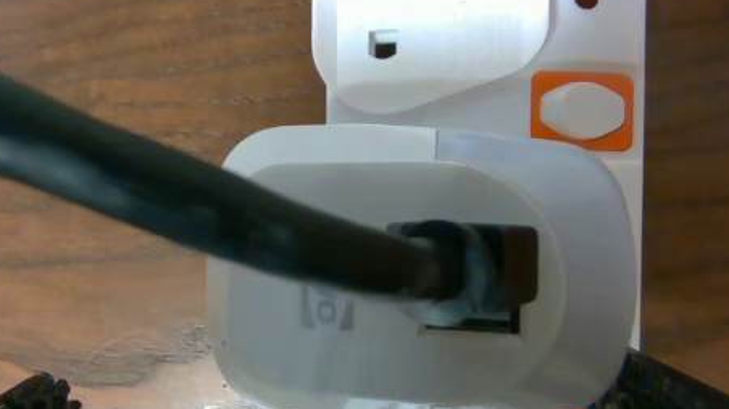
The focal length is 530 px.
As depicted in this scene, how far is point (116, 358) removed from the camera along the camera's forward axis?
15.1 centimetres

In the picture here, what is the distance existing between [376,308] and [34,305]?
13.2 centimetres

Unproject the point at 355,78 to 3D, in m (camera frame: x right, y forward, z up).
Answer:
(-0.002, 0.111, 0.027)

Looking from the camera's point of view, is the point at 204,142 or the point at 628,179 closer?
the point at 628,179

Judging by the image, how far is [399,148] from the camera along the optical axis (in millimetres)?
83

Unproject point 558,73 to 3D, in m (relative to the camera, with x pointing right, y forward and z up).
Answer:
(0.038, 0.108, 0.026)

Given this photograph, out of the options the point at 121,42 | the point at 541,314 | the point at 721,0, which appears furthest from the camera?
the point at 121,42

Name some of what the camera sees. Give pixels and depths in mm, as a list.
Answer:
- switch (583,105): 109 mm
- plug (279,337): 83 mm

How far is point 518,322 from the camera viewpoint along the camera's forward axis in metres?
0.077

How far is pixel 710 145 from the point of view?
129mm

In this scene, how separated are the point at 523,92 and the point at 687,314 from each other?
6.8 centimetres

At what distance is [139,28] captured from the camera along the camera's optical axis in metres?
0.152

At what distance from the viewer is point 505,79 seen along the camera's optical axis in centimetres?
10.8

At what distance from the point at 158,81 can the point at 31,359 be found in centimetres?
9.8

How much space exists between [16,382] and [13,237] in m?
0.047

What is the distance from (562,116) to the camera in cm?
10.9

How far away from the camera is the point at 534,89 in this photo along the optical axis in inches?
4.26

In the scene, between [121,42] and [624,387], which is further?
[121,42]
